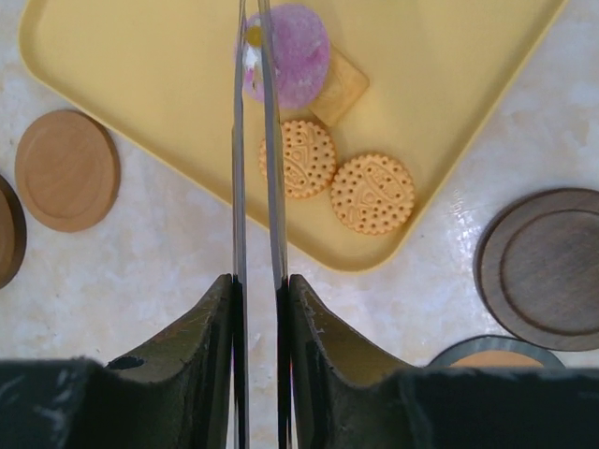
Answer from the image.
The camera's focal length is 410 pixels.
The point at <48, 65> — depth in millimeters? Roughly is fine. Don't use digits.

two hundred eighty-three millimetres

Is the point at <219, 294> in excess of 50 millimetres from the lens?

yes

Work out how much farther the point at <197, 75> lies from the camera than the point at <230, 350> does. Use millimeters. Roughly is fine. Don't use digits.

one hundred fifty-three millimetres

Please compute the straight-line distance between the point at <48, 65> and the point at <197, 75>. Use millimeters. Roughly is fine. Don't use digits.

one hundred nineteen millimetres

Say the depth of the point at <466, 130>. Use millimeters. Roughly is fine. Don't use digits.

two hundred thirty-three millimetres

